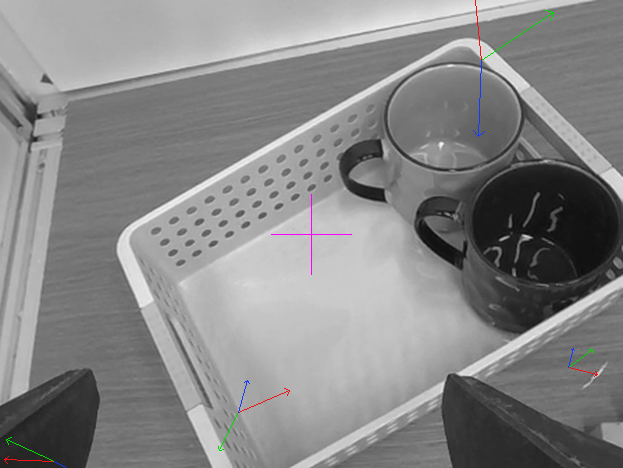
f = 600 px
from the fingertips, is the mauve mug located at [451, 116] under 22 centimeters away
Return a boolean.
false
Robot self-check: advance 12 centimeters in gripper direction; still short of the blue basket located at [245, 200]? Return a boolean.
true
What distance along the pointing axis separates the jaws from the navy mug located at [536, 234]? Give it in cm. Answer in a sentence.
To be level with the navy mug located at [536, 234], the gripper must still advance 23.0 centimeters.
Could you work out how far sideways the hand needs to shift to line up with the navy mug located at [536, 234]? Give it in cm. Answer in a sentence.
The off-center distance of the navy mug located at [536, 234] from the gripper centerline is 18.5 centimeters to the right.
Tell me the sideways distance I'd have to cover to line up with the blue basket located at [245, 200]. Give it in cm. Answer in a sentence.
The arm's lateral step to align the jaws with the blue basket located at [245, 200] is 2.0 centimeters to the left.
